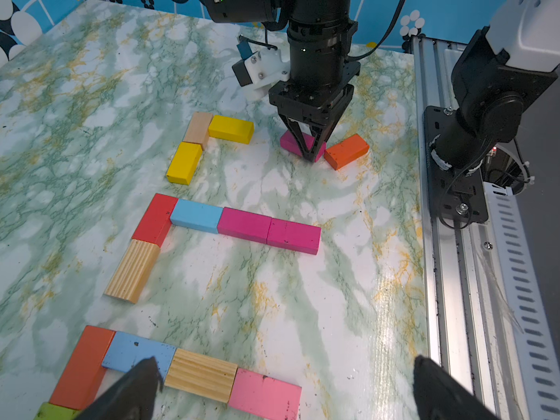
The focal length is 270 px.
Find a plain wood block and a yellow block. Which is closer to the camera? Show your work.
Plain wood block: at (201, 375), depth ≈ 23.9 cm
Yellow block: at (227, 129), depth ≈ 38.8 cm
Comparison: 23.9 < 38.8
Closer: plain wood block
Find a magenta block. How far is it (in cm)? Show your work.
Position in the image: (264, 397)
Opposite edges: (233, 386), (298, 407)
Apparent size = √((298 - 233)² + (407 - 386)²) = 68 px
True size ≈ 5.9 cm
Distance = focal length · true size / apparent size = 270 · 5.9 / 68 = 23.4 cm
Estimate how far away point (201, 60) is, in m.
0.489
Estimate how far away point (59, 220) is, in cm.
32.1
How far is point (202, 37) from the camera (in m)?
0.528
